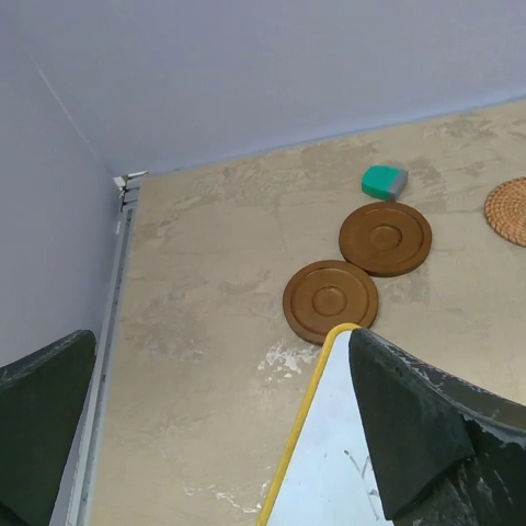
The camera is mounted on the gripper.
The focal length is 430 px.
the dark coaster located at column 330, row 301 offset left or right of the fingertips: 11 cm right.
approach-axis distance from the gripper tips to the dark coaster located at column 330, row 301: 22 cm.
